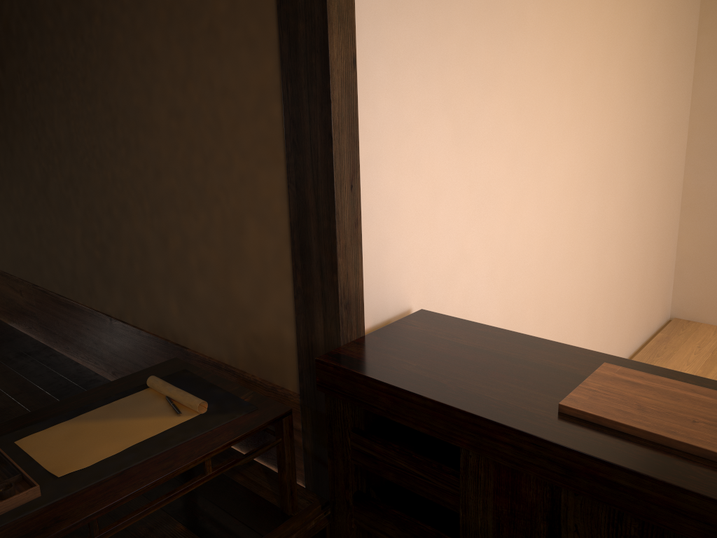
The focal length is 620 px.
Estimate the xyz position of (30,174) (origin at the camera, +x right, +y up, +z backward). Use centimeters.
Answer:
(-156, 37, -295)

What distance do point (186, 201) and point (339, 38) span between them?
860 millimetres

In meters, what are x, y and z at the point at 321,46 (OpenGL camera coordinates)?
(-0.09, 0.51, -1.56)

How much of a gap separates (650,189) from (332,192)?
9.30 feet

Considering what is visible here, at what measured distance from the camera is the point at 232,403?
1.83 meters

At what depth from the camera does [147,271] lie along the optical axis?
2401 millimetres

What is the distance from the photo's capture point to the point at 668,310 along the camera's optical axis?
4503 mm

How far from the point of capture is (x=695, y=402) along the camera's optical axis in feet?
4.35

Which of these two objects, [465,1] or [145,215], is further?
[145,215]

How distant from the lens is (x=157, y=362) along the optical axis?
2.47 meters

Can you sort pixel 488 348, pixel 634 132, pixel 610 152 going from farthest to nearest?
pixel 634 132 > pixel 610 152 > pixel 488 348

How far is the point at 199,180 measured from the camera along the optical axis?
205 centimetres

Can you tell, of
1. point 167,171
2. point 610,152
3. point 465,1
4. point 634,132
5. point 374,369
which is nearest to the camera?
point 374,369

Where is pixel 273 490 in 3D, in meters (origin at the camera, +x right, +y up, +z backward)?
(-0.27, -0.76, -1.97)

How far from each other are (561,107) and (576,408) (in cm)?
171

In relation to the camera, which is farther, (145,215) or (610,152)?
(610,152)

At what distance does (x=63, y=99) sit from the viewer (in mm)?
2574

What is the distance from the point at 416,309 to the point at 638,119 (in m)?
2.16

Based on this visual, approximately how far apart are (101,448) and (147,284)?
0.91 metres

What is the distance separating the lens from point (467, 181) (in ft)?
7.16

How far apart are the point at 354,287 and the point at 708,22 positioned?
3599mm

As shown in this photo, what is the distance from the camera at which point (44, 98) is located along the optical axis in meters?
2.69

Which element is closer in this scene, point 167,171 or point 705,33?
point 167,171
